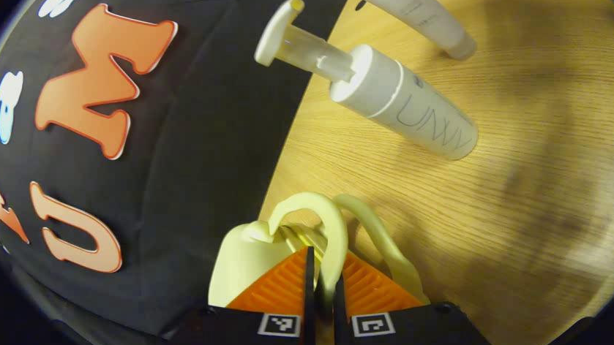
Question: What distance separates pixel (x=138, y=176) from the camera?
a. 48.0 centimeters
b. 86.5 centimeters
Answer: a

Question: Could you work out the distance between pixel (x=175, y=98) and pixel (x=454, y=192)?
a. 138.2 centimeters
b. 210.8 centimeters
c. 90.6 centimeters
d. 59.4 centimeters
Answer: d

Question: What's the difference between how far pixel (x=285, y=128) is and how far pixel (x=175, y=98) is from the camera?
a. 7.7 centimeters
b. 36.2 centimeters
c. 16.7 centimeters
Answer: c

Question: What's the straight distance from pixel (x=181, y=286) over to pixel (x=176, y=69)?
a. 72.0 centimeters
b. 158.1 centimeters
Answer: a

